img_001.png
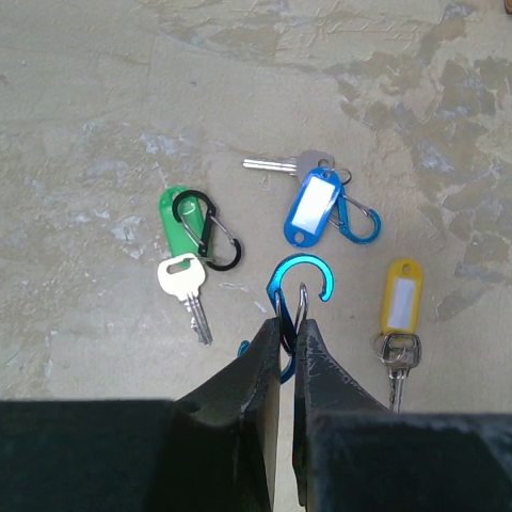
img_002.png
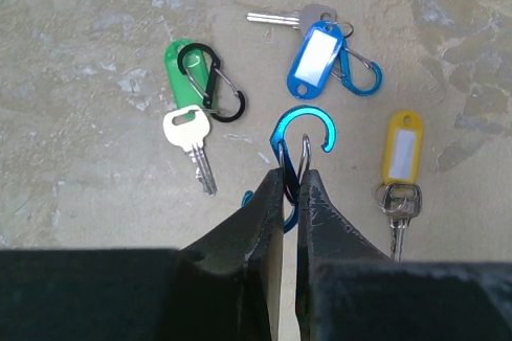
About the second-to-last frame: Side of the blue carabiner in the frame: right.
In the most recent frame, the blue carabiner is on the right.
